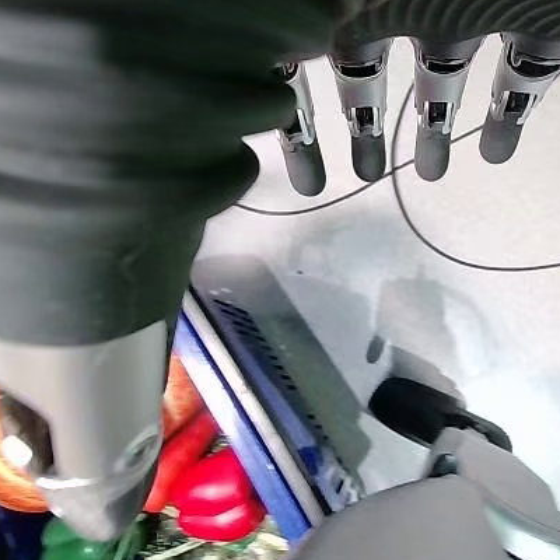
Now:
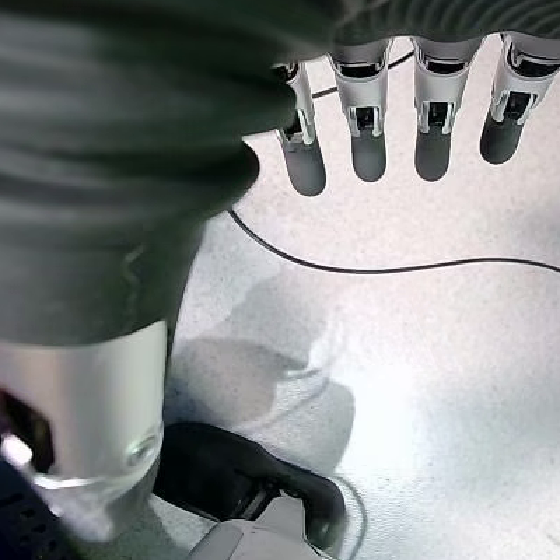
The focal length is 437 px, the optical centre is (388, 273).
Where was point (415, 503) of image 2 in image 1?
out of view
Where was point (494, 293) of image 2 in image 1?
out of view
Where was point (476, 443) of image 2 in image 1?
out of view
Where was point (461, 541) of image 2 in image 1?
out of view
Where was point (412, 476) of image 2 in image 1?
out of view
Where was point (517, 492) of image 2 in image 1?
out of view
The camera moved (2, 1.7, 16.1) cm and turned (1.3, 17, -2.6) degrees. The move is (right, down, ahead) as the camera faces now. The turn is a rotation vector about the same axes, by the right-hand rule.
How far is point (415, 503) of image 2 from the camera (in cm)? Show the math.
Match in image 1: out of view, so can't triangulate
Estimated depth ≈ 45.2 cm
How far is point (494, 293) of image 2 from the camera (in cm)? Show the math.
Match in image 1: out of view, so can't triangulate
Estimated depth ≈ 52.4 cm
